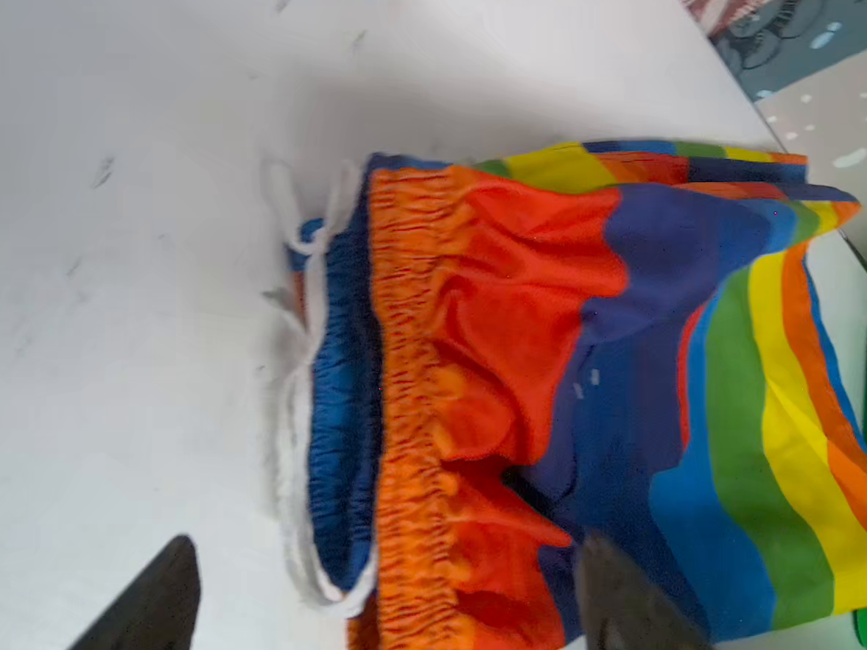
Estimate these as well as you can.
- side offset from the fingertips to the white drawstring: 2.8 centimeters left
- lens-to-white drawstring distance: 20.1 centimeters
